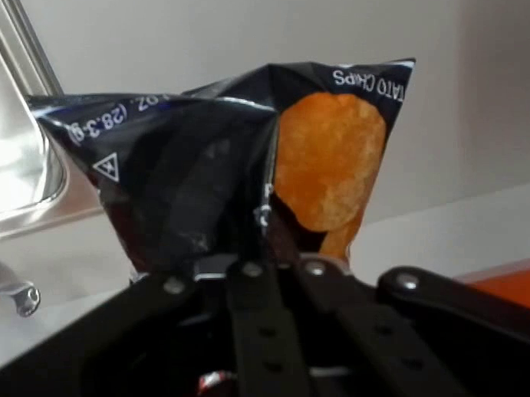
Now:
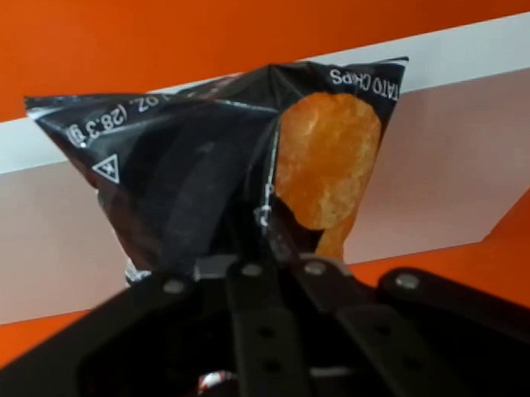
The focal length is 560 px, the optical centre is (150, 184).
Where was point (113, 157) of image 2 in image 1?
moved
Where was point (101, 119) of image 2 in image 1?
moved
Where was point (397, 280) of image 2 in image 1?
on the gripper
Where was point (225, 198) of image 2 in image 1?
moved
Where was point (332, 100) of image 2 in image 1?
moved
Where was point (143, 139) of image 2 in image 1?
moved
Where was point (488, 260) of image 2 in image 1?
out of view
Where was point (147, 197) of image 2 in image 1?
moved
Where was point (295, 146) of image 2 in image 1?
moved
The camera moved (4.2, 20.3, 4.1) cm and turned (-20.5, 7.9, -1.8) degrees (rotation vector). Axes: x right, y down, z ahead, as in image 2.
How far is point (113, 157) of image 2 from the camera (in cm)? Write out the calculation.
Same point in image 1: it moved, so can't triangulate
Depth: about 15.2 cm
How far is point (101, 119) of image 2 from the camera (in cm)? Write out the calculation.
Same point in image 1: it moved, so can't triangulate
Depth: about 15.2 cm
